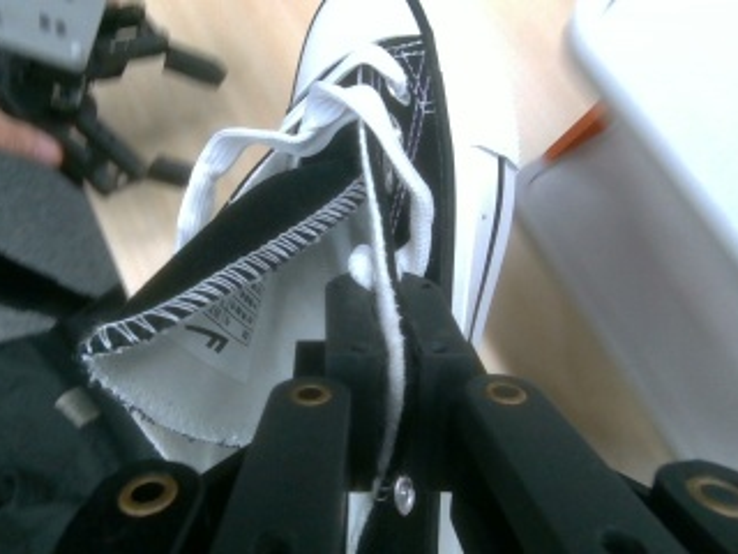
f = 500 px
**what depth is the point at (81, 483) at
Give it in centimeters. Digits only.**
39.0

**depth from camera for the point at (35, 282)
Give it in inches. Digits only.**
20.9

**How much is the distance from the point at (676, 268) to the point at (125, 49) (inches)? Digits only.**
14.0

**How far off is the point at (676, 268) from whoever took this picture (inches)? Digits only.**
12.1

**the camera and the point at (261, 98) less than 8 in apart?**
no

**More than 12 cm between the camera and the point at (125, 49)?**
yes

